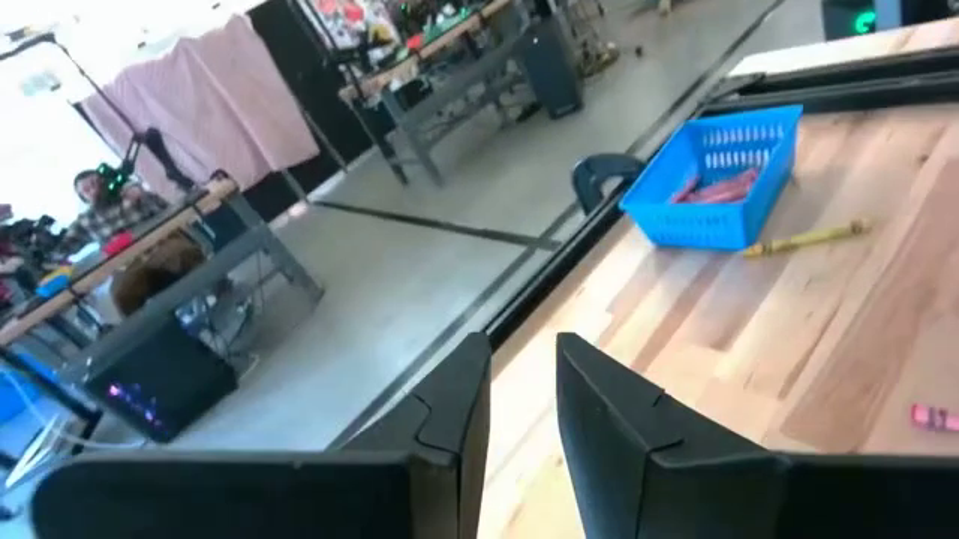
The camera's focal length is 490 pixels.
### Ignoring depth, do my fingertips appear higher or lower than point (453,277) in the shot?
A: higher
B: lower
B

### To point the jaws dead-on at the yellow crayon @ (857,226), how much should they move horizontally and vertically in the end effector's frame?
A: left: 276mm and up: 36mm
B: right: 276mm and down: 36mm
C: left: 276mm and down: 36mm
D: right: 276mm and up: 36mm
B

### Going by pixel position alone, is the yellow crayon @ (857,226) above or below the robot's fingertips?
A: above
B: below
A

